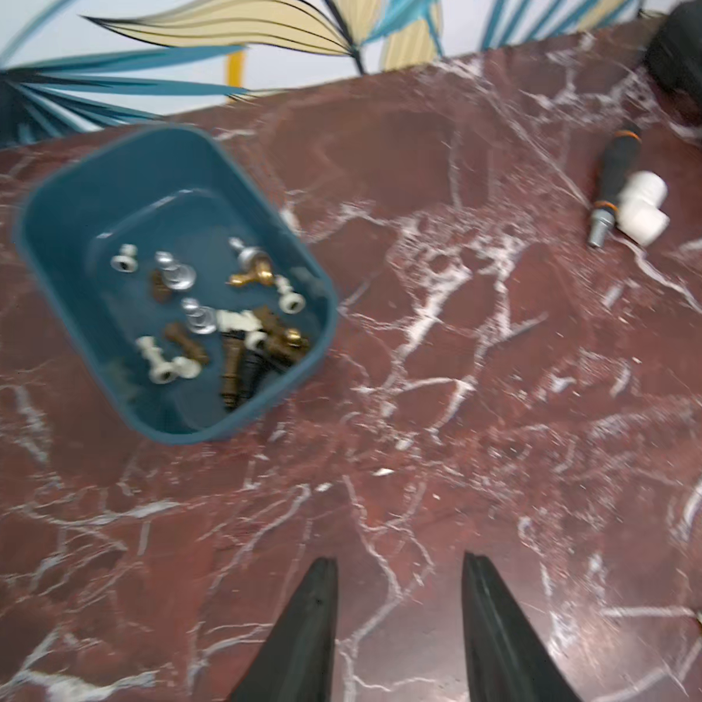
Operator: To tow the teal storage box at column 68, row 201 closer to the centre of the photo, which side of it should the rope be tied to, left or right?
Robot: right
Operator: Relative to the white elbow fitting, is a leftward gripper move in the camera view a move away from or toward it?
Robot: away from
